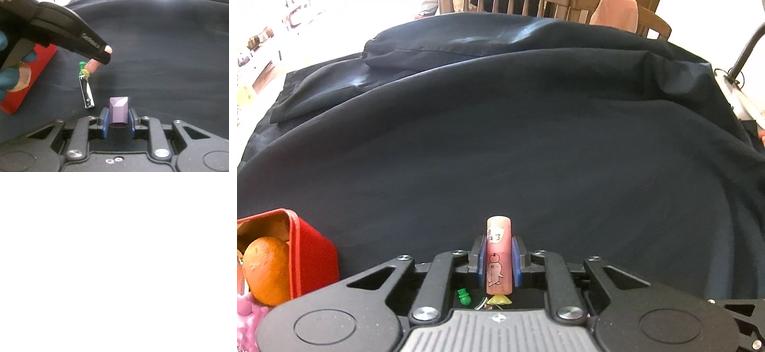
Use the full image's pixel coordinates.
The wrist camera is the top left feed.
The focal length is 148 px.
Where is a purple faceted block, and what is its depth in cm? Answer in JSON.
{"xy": [119, 111], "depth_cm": 12.7}
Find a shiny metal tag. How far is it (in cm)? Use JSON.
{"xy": [87, 95], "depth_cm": 20.1}
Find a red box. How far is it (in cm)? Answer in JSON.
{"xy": [23, 97], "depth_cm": 22.5}
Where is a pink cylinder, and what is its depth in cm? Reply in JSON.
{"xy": [92, 65], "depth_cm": 20.1}
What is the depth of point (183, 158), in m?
0.051
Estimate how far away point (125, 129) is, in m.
0.169
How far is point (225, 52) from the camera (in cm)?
21.8
